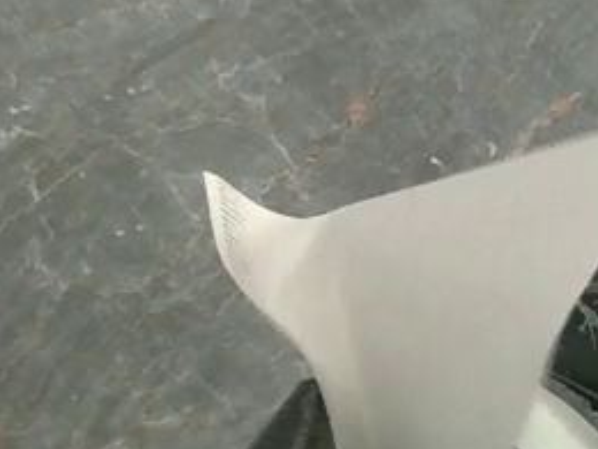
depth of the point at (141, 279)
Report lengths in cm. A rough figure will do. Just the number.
49
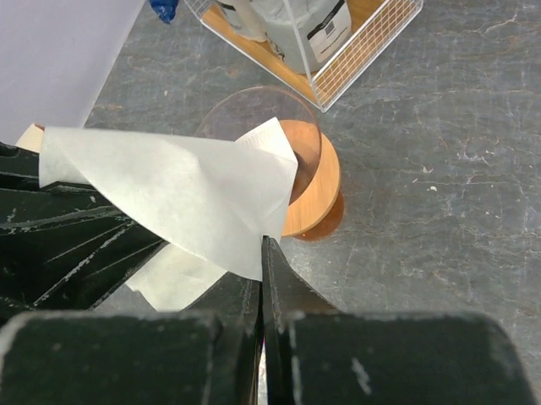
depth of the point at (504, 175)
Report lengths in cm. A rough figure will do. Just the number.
42
